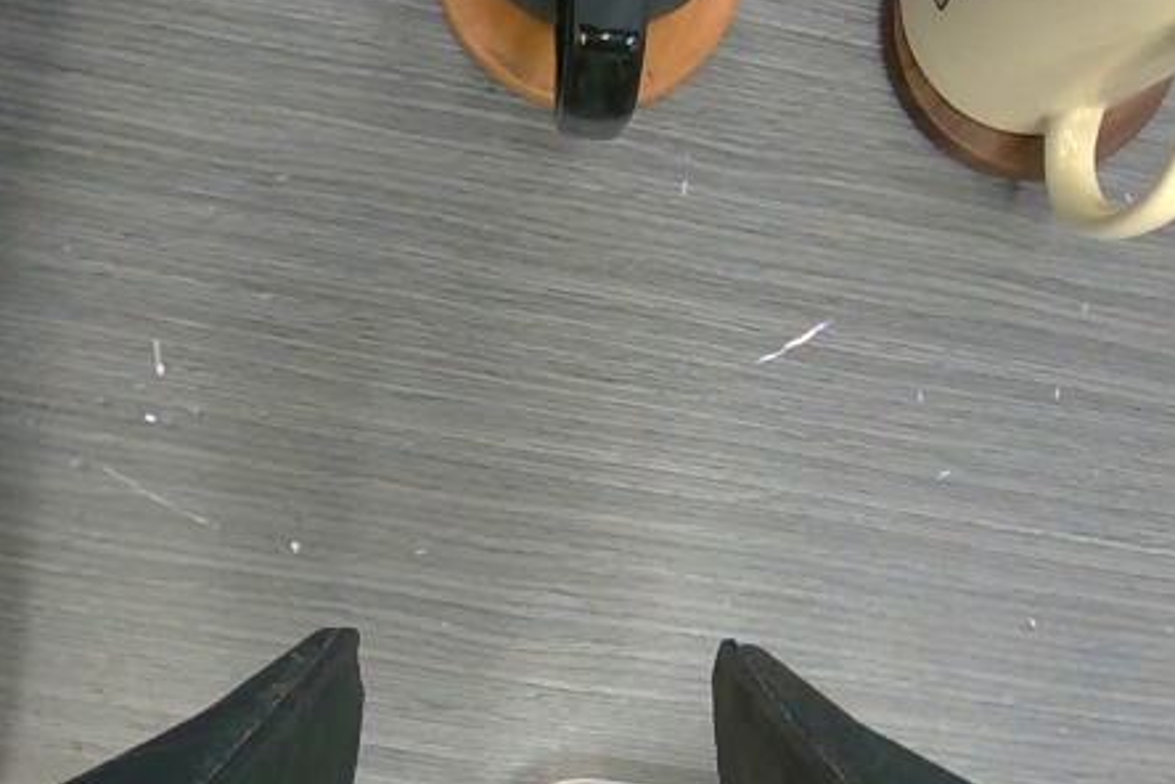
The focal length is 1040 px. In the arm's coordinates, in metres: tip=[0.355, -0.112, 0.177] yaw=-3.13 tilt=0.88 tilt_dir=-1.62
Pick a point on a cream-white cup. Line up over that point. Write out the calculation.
Cream-white cup: pixel (1051, 9)
Where the gripper would land: (498, 592)
Gap right in the image ≈ 0.126 m
Gap up in the image ≈ 0.142 m
Image right, in the arm's axes = (cos(yaw), sin(yaw)) = (cos(-3.13), sin(-3.13)) = (-1.000, -0.012)
Image up, in the arm's axes = (-sin(yaw), cos(yaw)) = (0.012, -1.000)
Move = gap right × image right + gap up × image up = 0.126 × (-1.000, -0.012) + 0.142 × (0.012, -1.000) = (-0.124, -0.144) m
Goal = tip + move = (0.355, -0.112) + (-0.124, -0.144) = (0.231, -0.256) m
Length of the move = √((-0.124)² + (-0.144)²) = 0.190 m
Lined up to begin with (within 0.02 m)? 0.190 ≥ 0.02, so no
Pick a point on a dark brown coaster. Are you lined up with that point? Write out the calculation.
Dark brown coaster: pixel (1009, 154)
Where the gripper would land: (498, 592)
Gap right in the image ≈ 0.148 m
Gap up in the image ≈ 0.129 m
Image right, in the arm's axes = (cos(yaw), sin(yaw)) = (cos(-3.13), sin(-3.13)) = (-1.000, -0.012)
Image up, in the arm's axes = (-sin(yaw), cos(yaw)) = (0.012, -1.000)
Move = gap right × image right + gap up × image up = 0.148 × (-1.000, -0.012) + 0.129 × (0.012, -1.000) = (-0.146, -0.131) m
Goal = tip + move = (0.355, -0.112) + (-0.146, -0.131) = (0.209, -0.243) m
Length of the move = √((-0.146)² + (-0.131)²) = 0.196 m
Lined up (within 0.02 m)? 0.196 ≥ 0.02, so no
